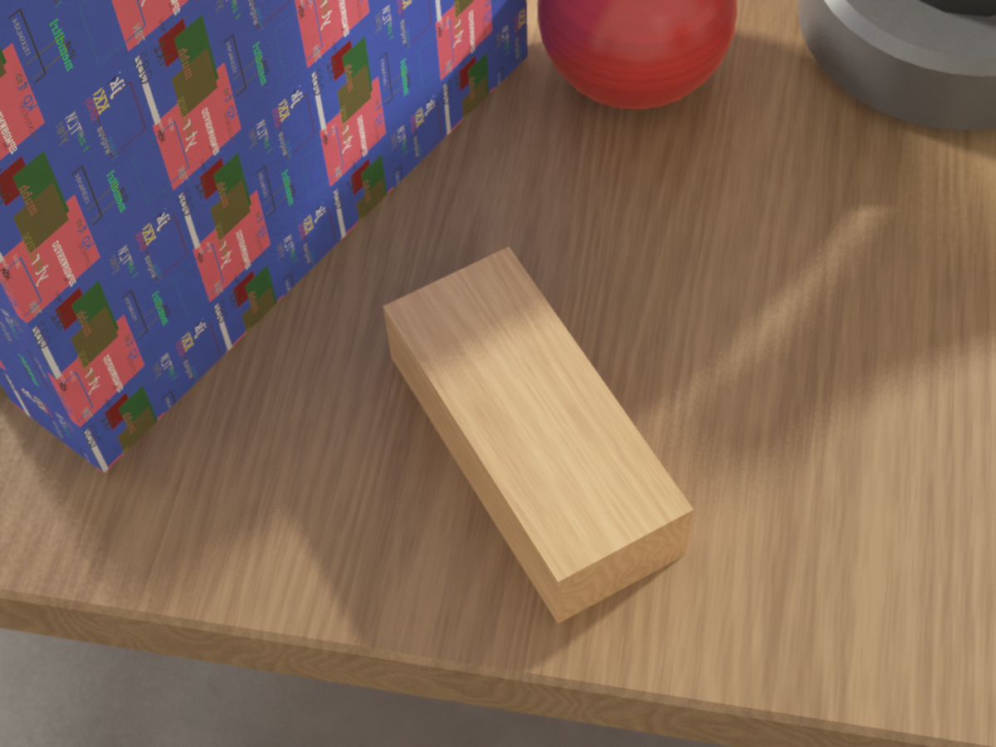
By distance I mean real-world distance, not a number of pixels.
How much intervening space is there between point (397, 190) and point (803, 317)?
0.14m

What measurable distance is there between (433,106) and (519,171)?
0.120ft

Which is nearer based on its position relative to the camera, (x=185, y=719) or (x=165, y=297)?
(x=165, y=297)

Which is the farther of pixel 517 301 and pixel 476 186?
pixel 476 186

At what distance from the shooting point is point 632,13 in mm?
509

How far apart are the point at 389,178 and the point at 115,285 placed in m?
0.12

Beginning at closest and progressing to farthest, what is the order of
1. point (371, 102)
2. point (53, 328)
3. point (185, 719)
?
point (53, 328) → point (371, 102) → point (185, 719)

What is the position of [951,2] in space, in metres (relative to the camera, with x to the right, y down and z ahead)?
(0.147, -0.120, 0.526)

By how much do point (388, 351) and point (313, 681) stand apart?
31.73 inches

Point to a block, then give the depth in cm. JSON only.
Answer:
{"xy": [537, 434], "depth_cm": 45.9}

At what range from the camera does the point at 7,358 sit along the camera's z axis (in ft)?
1.52

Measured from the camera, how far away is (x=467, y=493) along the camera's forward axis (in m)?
0.48

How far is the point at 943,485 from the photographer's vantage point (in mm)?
479

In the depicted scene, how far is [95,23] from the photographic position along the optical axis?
37.7 centimetres

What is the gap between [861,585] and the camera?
46.4 centimetres

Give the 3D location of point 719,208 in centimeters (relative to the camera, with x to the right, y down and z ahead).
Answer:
(7.3, -5.4, 53.5)

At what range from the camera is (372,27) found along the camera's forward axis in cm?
47.7

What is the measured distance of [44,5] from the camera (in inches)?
14.17
